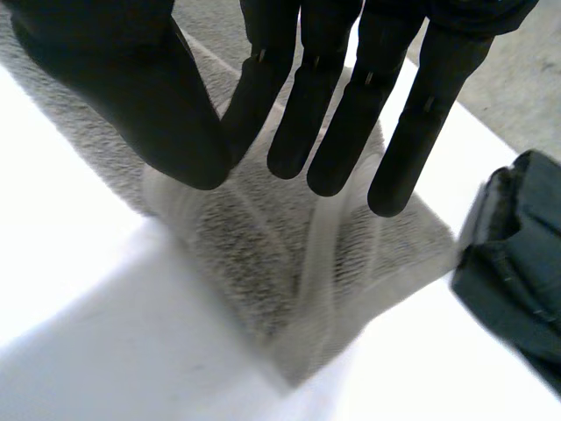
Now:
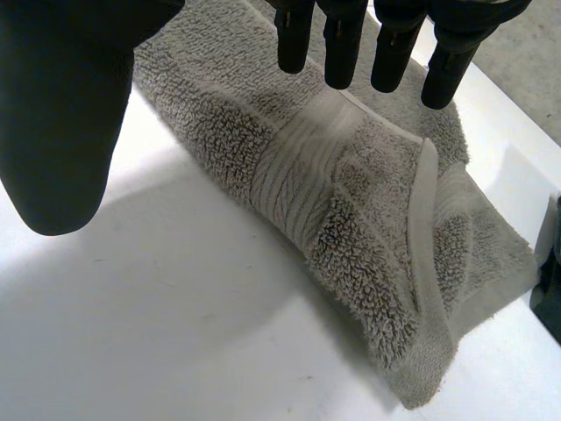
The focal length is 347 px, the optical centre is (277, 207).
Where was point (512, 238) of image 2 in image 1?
[433, 223]
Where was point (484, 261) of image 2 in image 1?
[401, 247]
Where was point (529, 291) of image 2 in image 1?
[450, 272]
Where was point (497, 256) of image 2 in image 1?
[415, 241]
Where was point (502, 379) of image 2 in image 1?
[413, 356]
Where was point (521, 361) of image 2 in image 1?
[435, 339]
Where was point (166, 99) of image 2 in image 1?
[56, 109]
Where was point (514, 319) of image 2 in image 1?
[431, 300]
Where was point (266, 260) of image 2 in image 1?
[158, 257]
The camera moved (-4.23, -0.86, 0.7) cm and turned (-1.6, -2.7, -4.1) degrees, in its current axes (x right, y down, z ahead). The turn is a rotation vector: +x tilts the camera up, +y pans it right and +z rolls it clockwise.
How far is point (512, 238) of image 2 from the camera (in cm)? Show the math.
Same point in image 1: (433, 223)
Lens distortion: small
With the camera's turn undone = (433, 223) rotated by (1.6, 2.7, 4.1) degrees = (452, 225)
Parallax in x = 452 - 512 = -60 px
Pixels from centre = 452 - 277 = 175 px
Depth = (focal length · move right - pixels from centre · move ahead) / parallax = (347 · (-4.23) - 175 · 0.7) / (-60) = (-1467.81 - 122.5) / (-60) = -1590.31 / (-60) = 26.5 cm
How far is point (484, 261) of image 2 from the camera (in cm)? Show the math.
Same point in image 1: (401, 247)
Lens distortion: small
With the camera's turn undone = (401, 247) rotated by (1.6, 2.7, 4.1) degrees = (416, 247)
Parallax in x = 416 - 484 = -68 px
Pixels from centre = 416 - 277 = 139 px
Depth = (focal length · move right - pixels from centre · move ahead) / parallax = (347 · (-4.23) - 139 · 0.7) / (-68) = (-1467.81 - 97.3) / (-68) = -1565.11 / (-68) = 23.0 cm
